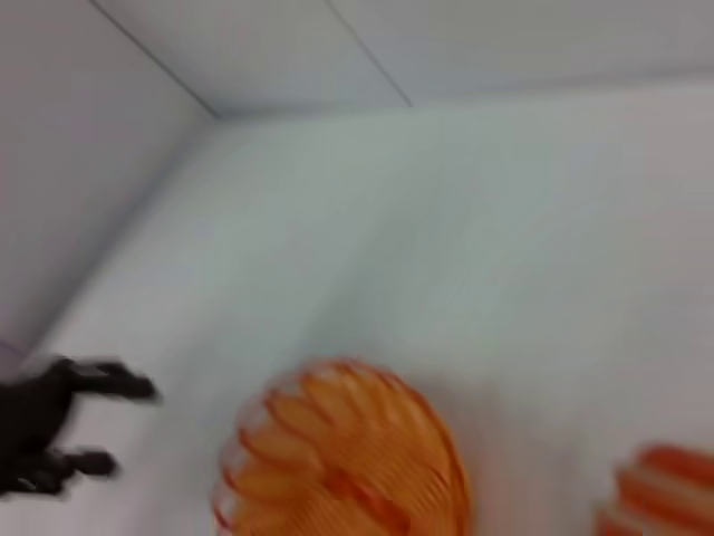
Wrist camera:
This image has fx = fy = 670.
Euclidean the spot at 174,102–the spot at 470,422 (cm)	73.7
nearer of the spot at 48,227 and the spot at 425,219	spot at 425,219
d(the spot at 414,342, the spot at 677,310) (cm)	18.4
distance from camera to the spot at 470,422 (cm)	42.6
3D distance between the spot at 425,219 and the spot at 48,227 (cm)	60.7
